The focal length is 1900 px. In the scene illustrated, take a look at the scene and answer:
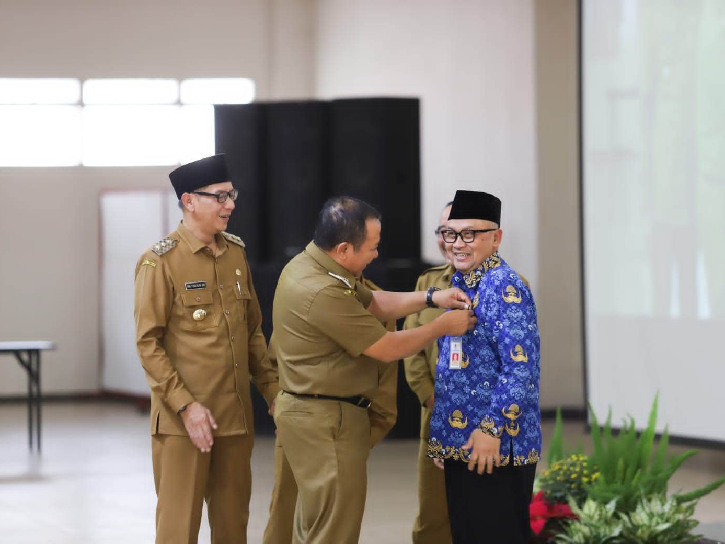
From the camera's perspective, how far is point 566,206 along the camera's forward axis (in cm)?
1731

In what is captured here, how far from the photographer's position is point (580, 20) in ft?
46.8

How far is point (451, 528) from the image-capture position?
20.2ft

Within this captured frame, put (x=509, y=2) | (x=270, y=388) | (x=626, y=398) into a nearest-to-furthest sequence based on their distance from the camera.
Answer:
(x=270, y=388)
(x=626, y=398)
(x=509, y=2)

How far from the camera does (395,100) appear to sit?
14.5 meters

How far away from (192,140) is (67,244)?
1797mm

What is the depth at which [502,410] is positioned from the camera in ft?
18.6

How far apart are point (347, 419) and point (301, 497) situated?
382 millimetres

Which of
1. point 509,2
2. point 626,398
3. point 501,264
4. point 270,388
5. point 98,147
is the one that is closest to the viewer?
point 501,264

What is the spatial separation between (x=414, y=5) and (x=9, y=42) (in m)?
4.76

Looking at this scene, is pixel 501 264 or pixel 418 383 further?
pixel 418 383

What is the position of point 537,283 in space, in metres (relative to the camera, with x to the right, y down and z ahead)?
(1.58, 0.11, 17.23)

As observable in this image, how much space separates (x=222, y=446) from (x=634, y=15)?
7.46 metres

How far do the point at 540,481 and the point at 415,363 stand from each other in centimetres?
74

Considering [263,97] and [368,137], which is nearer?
[368,137]

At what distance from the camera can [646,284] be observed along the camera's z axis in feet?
43.5

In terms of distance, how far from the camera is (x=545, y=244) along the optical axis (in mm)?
17261

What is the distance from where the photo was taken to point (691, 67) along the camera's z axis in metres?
12.7

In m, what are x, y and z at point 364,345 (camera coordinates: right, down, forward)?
(0.01, 0.23, 6.01)

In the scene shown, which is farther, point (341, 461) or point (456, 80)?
point (456, 80)

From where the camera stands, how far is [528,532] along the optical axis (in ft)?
19.6

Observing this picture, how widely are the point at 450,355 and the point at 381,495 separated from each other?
554cm

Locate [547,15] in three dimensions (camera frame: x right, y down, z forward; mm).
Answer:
(1673, -2319, 17277)
